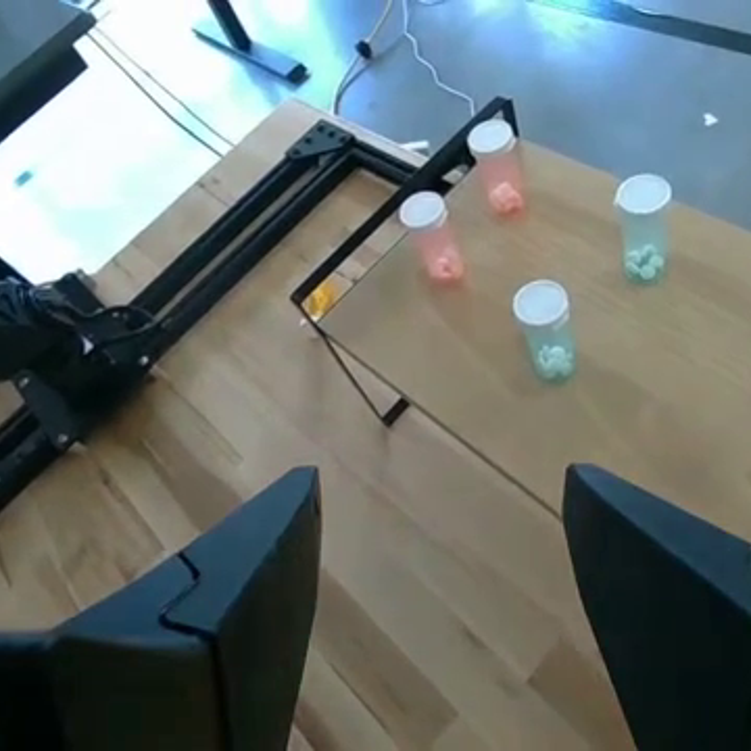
Prompt: After turning the image a quarter turn clockwise, would the white cap at [641, 190] sit above or below the pink bottle at [493, 142]?
Response: below

Prompt: From the camera's view, does putting your hand on the right side of the white cap at [641, 190] and pushing move the white cap at [641, 190] toward the pink bottle at [493, 142]?
Response: yes

